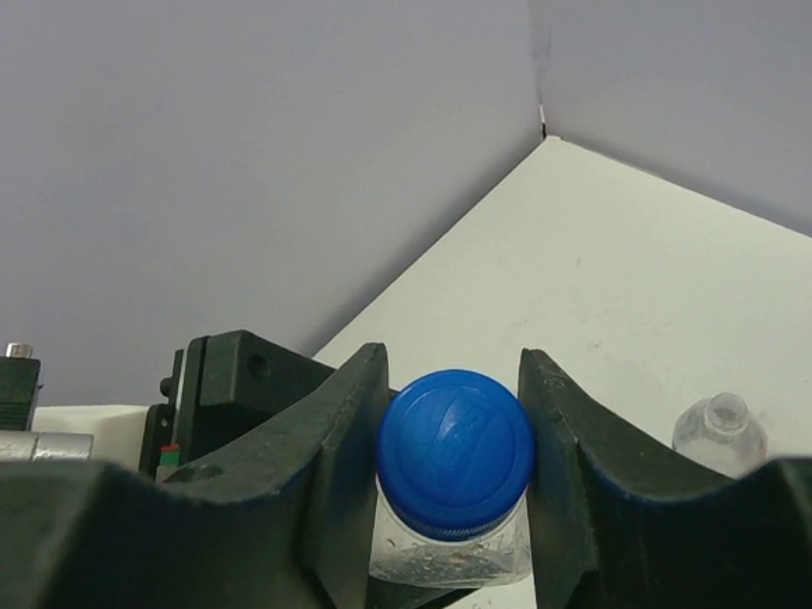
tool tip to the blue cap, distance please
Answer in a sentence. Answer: The gap from the gripper tips to the blue cap is around 4.3 centimetres.
